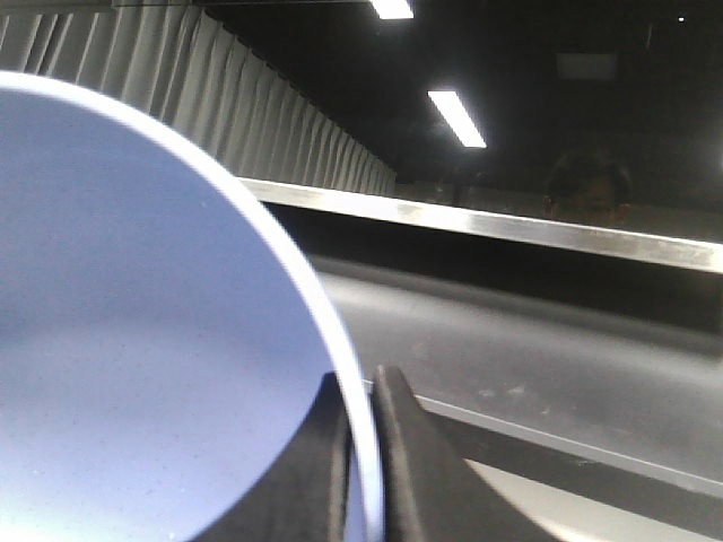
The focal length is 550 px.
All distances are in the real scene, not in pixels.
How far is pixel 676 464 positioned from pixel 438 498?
0.890 feet

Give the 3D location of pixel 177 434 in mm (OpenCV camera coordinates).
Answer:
(-53, 49, 156)

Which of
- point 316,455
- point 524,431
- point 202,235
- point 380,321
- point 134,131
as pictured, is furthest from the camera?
point 380,321

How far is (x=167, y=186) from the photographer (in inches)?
5.28

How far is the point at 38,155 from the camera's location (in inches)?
5.18

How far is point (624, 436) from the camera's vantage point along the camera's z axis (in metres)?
0.302

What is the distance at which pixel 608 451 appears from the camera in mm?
298

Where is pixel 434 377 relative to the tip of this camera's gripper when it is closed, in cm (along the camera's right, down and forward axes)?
(4.2, 4.2, 22.9)

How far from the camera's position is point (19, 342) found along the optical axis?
0.516 ft

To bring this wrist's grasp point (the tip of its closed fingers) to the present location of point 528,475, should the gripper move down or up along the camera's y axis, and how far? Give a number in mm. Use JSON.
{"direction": "down", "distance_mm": 82}

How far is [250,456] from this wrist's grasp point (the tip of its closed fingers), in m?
0.050

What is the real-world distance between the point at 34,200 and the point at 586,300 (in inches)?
12.32

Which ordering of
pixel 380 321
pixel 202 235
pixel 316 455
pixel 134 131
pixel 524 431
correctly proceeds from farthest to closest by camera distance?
pixel 380 321 > pixel 524 431 > pixel 202 235 > pixel 134 131 > pixel 316 455

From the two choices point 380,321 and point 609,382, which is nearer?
point 609,382

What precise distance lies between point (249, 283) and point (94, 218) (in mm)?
44

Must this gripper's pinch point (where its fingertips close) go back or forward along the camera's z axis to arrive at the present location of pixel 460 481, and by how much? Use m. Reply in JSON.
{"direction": "back", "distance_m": 0.044}

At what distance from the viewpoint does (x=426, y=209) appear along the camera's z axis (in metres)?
0.370

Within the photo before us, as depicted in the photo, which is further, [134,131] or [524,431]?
[524,431]

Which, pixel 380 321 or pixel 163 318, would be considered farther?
pixel 380 321

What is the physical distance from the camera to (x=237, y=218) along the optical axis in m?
0.132

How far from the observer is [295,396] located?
0.477 ft

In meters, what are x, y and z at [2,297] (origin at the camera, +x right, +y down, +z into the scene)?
(-0.099, 0.010, 0.153)

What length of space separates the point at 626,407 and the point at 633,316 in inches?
2.31

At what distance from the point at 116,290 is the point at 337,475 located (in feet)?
0.352

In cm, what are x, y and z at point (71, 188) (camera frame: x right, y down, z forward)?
(-7.4, -1.8, 14.0)

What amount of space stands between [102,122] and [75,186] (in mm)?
31

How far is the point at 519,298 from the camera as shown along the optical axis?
0.371 m
